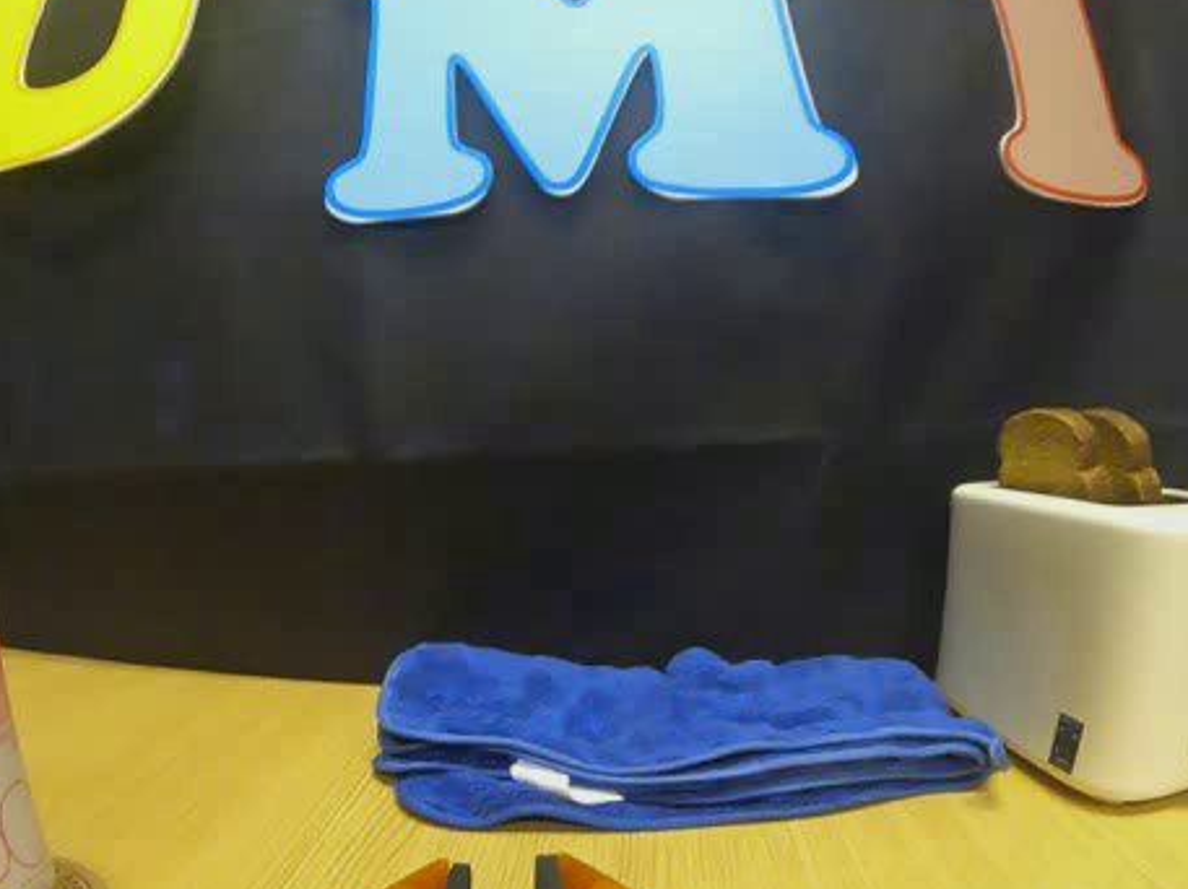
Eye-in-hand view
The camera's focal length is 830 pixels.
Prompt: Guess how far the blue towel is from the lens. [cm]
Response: 43.5

